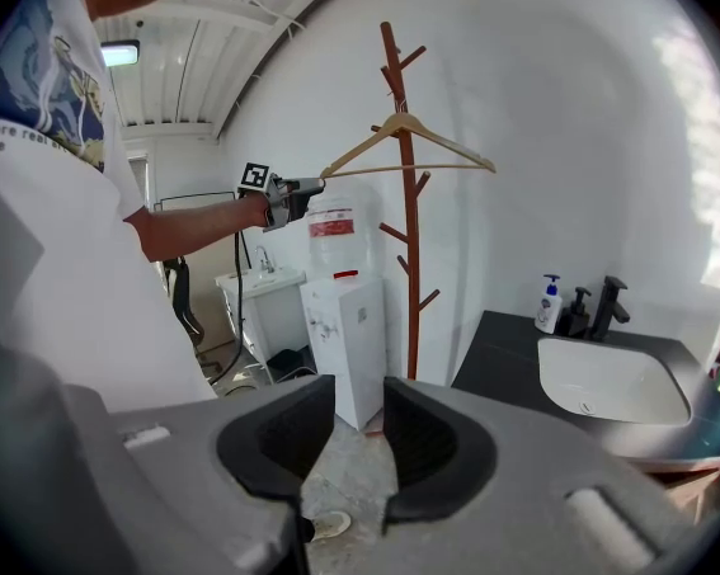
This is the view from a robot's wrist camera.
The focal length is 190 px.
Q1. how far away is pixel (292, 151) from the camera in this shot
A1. approx. 107.3 centimetres

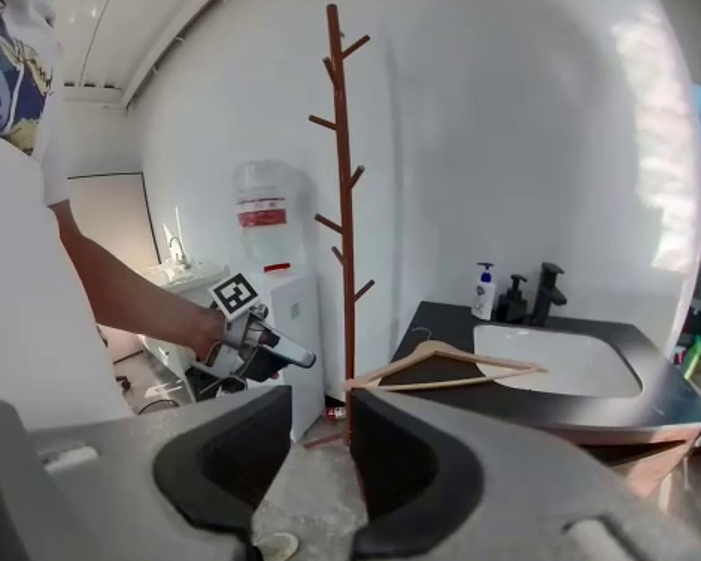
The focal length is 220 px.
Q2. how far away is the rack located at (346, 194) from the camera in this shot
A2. approx. 57.3 centimetres

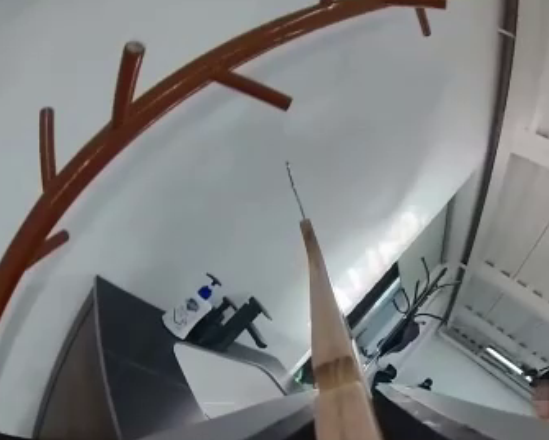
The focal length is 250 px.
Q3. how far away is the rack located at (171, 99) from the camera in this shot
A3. approx. 27.2 centimetres

